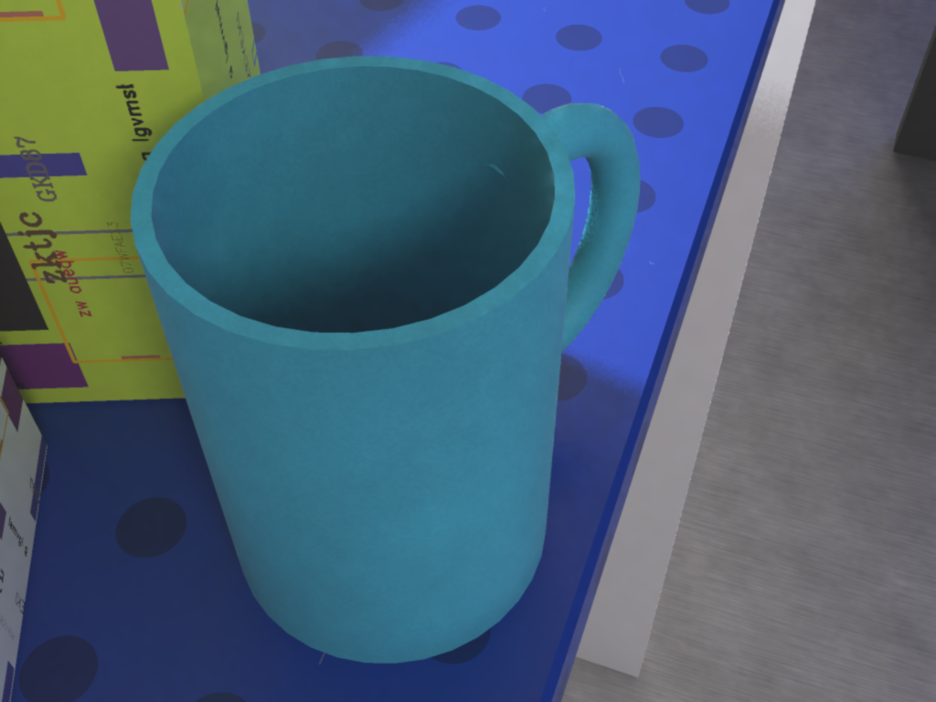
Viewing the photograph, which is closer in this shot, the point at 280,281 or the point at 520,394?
the point at 520,394

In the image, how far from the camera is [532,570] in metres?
0.223

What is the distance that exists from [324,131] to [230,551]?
0.093 m

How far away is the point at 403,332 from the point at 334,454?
1.04 inches

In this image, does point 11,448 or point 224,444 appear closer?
point 224,444

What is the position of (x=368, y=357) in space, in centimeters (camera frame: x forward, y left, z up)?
(14.4, 1.3, -0.1)

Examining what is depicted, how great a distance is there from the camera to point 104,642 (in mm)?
217

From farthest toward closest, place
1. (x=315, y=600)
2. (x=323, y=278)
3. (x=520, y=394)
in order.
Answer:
(x=323, y=278) > (x=315, y=600) > (x=520, y=394)

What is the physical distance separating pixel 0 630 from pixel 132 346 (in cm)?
6.6

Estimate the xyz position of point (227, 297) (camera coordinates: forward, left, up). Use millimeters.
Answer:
(201, 44, 10)

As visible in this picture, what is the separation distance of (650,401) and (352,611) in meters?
0.098

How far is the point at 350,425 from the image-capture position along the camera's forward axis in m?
0.155

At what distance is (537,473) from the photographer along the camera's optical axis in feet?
0.639

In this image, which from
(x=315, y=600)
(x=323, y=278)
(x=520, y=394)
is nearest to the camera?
(x=520, y=394)

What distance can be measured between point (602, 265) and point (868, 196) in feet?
4.439

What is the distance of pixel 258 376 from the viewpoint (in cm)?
15.0

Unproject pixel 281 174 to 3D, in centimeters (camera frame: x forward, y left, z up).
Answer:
(19.5, 3.4, 3.2)

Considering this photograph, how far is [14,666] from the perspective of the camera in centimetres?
21.3

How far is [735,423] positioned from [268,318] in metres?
1.065

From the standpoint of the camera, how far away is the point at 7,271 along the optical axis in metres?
0.223

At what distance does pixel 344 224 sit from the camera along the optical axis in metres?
0.210

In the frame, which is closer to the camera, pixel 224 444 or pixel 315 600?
pixel 224 444

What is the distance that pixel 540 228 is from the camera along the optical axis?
18.2 cm
